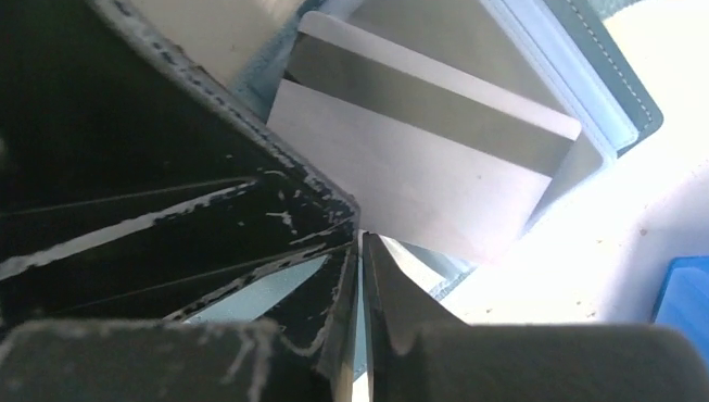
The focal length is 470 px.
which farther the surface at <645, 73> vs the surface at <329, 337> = surface at <645, 73>
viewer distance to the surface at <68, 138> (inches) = 3.0
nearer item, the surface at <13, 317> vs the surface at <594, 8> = surface at <13, 317>
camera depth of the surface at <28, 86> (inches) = 2.7
